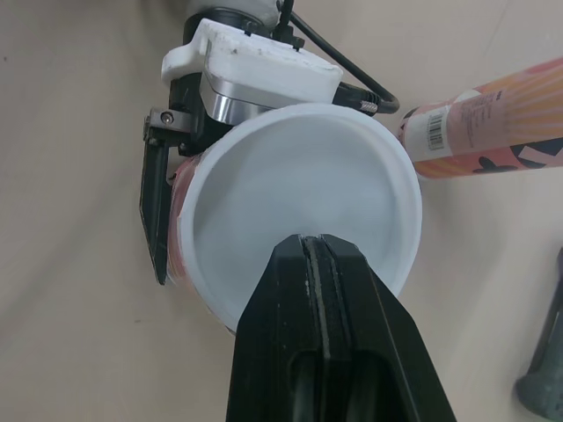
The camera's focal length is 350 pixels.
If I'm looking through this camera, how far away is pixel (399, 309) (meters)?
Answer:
About 0.067 m
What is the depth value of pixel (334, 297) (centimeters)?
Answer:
About 6.6 cm
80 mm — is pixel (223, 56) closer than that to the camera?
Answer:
No
